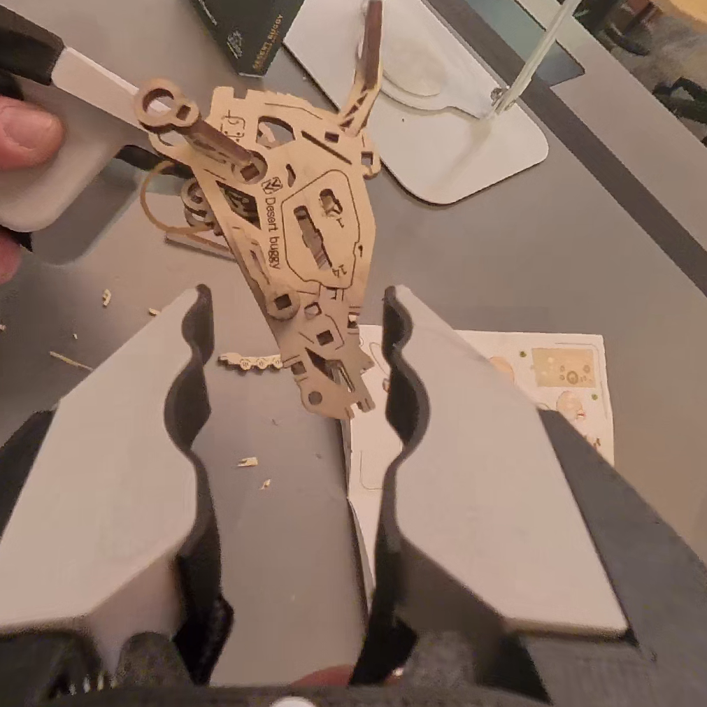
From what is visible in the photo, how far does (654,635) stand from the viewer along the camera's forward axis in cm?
6.5

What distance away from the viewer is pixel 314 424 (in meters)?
0.279

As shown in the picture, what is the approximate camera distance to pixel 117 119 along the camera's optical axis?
0.170 m

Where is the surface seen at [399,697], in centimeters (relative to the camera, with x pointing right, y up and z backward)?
(0.4, -3.2, -5.3)

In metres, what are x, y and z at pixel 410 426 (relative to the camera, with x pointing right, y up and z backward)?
(0.009, -0.013, -0.104)

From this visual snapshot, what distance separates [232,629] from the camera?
224 millimetres

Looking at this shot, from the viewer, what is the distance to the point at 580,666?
2.43 inches

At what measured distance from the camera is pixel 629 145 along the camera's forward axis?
52.6 cm

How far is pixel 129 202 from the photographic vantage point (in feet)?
0.659

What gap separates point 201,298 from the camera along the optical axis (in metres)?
0.119

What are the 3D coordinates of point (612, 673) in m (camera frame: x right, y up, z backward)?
(0.026, -0.033, -0.062)

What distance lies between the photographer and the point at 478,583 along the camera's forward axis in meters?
0.068
